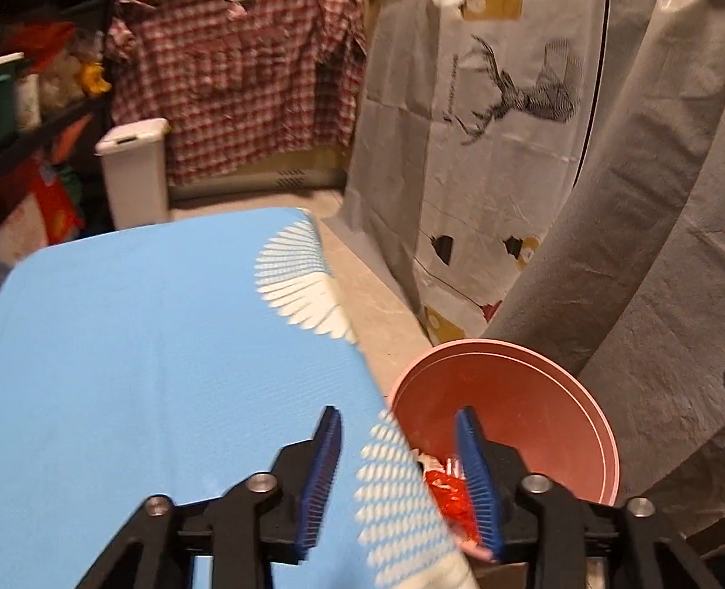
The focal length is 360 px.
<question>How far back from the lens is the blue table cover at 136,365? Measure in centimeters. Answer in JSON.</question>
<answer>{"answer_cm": 26}</answer>
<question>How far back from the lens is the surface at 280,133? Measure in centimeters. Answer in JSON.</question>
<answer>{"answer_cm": 109}</answer>
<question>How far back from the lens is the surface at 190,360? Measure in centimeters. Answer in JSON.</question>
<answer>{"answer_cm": 28}</answer>
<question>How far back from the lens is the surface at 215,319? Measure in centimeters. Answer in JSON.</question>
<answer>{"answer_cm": 32}</answer>
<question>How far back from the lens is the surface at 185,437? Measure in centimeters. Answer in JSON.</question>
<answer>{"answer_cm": 22}</answer>
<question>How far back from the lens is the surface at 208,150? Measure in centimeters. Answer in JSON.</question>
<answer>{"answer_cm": 102}</answer>
